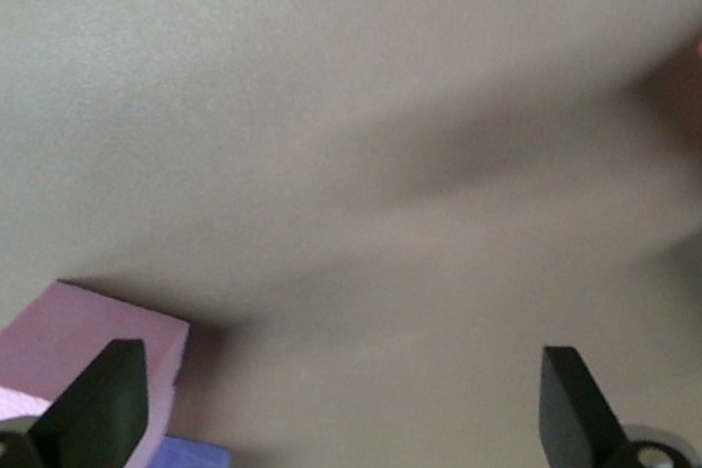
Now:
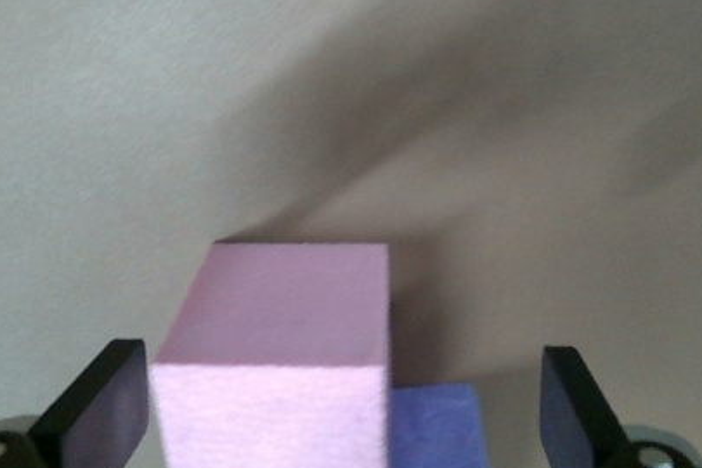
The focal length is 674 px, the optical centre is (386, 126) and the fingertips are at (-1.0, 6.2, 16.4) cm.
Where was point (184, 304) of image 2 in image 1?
[8, 326]
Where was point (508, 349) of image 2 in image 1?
[264, 434]
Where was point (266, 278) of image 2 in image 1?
[81, 322]
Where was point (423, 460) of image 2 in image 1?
out of view
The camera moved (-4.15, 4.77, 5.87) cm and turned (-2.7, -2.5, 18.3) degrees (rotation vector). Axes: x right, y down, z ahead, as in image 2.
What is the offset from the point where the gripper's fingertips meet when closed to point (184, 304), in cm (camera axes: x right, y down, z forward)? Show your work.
Match in image 1: (8, 326)
Lens distortion: small
With the camera's turn undone = (8, 326) rotated by (2.7, 2.5, -18.3) degrees = (124, 388)
Shift in y = 388 - 304 = 84 px
Pixels from centre = 388 - 126 = 262 px
Depth = (focal length × move down - pixels from centre × move ahead) / shift = (674 × 4.77 - 262 × 5.87) / 84 = (3214.98 - 1537.94) / 84 = 1677.04 / 84 = 20.0 cm
Right of the camera = (x - centre x) × depth / focal length = (184 - 386) × 20.0 / 674 = -6.0 cm
Down from the camera = (y - centre y) × depth / focal length = (304 - 126) × 20.0 / 674 = 5.3 cm
Offset = (right, down, depth) - fingertips = (-6.0, 5.3, 20.0) - (-1.0, 6.2, 16.4) = (-5.0, -0.9, 3.6) cm
Between the fingers? no
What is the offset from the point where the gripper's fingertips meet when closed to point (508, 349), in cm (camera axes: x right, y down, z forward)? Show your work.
Match in image 1: (264, 434)
Lens distortion: small
With the camera's turn undone = (264, 434) rotated by (2.7, 2.5, -18.3) degrees = (391, 413)
Shift in x = 391 - 508 = -117 px
Pixels from centre = 391 - 386 = 5 px
Depth = (focal length × move right - pixels from centre × move ahead) / shift = (674 × (-4.15) - 5 × 5.87) / (-117) = (-2797.1 - 29.35) / (-117) = -2826.45 / (-117) = 24.2 cm
Right of the camera = (x - centre x) × depth / focal length = (508 - 386) × 24.2 / 674 = 4.4 cm
Down from the camera = (y - centre y) × depth / focal length = (349 - 126) × 24.2 / 674 = 8.0 cm
Offset = (right, down, depth) - fingertips = (4.4, 8.0, 24.2) - (-1.0, 6.2, 16.4) = (5.4, 1.8, 7.8) cm
Between the fingers? no
